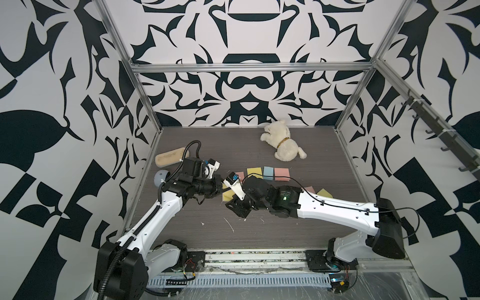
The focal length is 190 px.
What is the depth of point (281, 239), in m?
0.81
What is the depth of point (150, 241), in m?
0.45
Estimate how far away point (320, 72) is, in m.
0.98
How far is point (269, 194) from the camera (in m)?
0.55
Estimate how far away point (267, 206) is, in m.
0.54
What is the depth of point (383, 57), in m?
0.89
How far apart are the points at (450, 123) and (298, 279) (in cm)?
74.2
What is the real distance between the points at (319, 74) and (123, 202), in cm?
116.9
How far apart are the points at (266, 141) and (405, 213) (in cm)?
67.6
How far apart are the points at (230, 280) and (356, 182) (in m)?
0.77
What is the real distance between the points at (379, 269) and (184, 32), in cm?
125.6
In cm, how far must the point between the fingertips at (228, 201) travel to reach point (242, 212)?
10.8
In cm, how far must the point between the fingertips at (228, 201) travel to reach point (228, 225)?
19.3
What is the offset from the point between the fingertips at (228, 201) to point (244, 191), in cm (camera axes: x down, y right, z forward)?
-7.9, 5.5, -17.7
